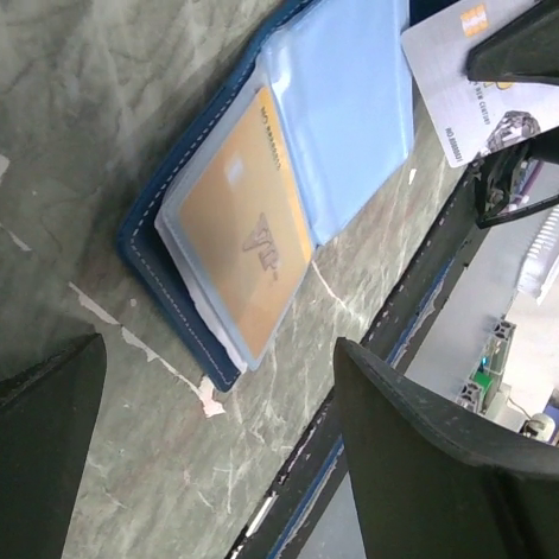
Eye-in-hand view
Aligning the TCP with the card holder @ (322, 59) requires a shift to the right.
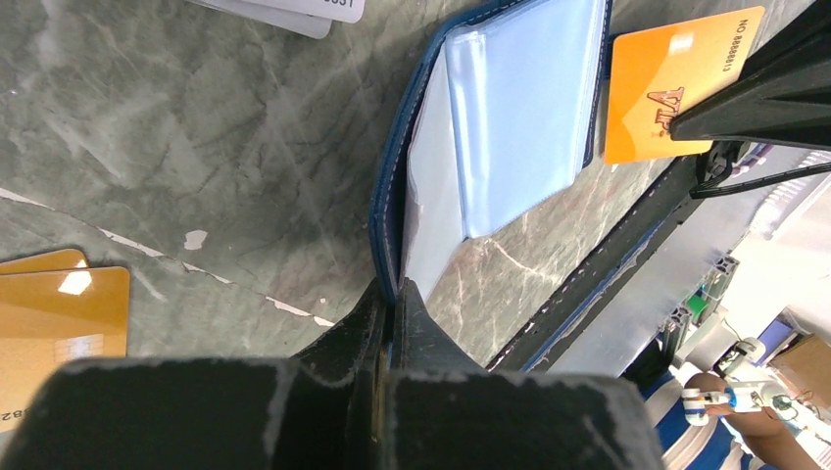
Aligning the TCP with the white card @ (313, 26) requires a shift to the left.
